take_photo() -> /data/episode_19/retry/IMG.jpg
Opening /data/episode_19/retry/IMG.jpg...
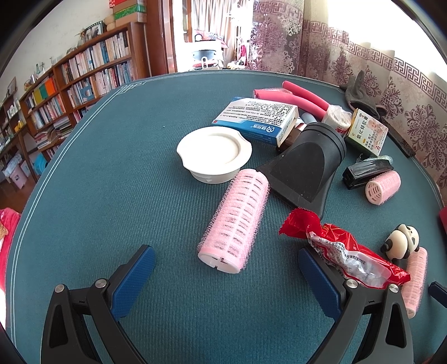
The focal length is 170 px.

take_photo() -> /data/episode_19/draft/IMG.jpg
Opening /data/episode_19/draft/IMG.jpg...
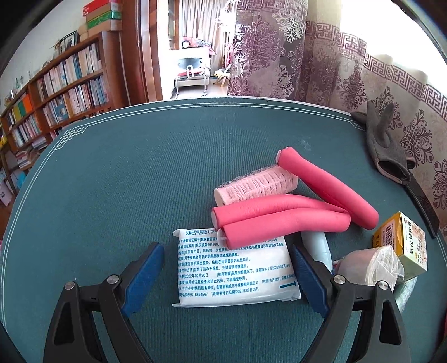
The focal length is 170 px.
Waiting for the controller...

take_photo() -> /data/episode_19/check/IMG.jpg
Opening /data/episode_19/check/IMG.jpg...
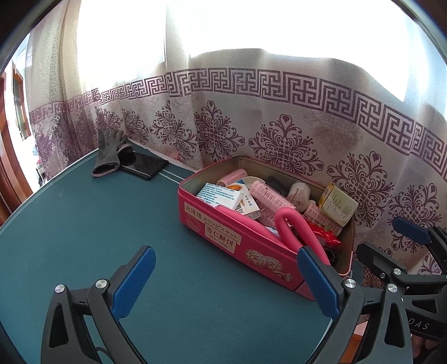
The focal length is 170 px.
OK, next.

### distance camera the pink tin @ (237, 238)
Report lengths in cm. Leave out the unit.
19.6

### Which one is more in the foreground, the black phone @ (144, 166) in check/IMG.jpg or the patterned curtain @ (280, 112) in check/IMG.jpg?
patterned curtain

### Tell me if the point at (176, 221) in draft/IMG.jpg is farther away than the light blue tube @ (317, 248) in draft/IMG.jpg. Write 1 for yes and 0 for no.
1

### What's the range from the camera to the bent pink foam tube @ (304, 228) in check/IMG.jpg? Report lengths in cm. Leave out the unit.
18.4

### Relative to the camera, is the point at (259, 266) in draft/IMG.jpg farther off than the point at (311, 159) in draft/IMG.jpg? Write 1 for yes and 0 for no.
0

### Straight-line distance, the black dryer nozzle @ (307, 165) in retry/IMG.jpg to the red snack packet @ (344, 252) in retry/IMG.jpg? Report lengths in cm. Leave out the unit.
7.4

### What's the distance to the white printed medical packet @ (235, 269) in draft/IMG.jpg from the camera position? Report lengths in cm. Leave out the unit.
9.4

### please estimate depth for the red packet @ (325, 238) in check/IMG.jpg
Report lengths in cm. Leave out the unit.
21.5

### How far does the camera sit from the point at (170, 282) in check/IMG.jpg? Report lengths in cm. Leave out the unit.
19.9

